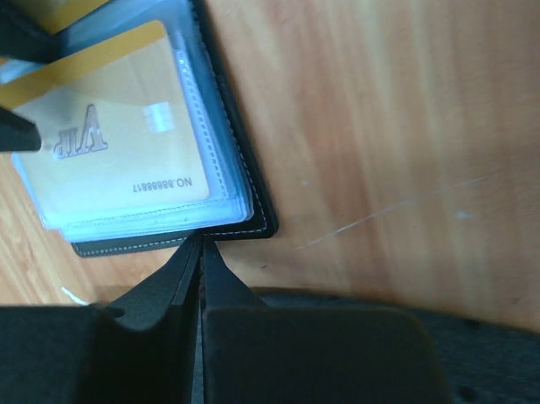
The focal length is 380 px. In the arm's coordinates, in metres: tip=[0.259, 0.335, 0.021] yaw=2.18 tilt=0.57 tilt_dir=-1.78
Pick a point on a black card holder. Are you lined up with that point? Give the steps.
Black card holder: at (258, 227)
Going straight down, the gripper lands at: (203, 238)
Offset right in the picture ≈ 0.024 m
Offset up in the picture ≈ 0.013 m
Picture right, in the arm's axes = (cos(yaw), sin(yaw)) = (cos(2.18), sin(2.18)) = (-0.572, 0.820)
Picture up, in the arm's axes = (-sin(yaw), cos(yaw)) = (-0.820, -0.572)
Move = offset right × picture right + offset up × picture up = 0.024 × (-0.572, 0.820) + 0.013 × (-0.820, -0.572) = (-0.024, 0.012) m
Target = tip + move = (0.259, 0.335) + (-0.024, 0.012) = (0.235, 0.347) m
Distance to move = √((-0.024)² + 0.012²) = 0.027 m
Lined up (within 0.02 m)? 0.027 ≥ 0.02, so no
